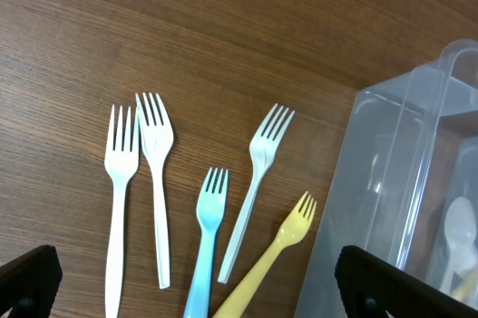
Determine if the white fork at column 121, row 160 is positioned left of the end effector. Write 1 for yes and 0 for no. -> 1
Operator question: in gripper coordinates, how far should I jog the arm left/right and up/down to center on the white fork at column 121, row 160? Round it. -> 0.07 m to the left and 0.04 m down
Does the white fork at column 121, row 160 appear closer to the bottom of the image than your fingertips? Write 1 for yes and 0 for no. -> 0
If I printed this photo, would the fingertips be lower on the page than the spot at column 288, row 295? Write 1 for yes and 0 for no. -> 0
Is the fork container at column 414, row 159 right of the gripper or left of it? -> right
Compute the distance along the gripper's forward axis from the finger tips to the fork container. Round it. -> approximately 0.12 m
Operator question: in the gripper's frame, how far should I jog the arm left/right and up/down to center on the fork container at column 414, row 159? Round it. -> 0.15 m to the right and 0.02 m down
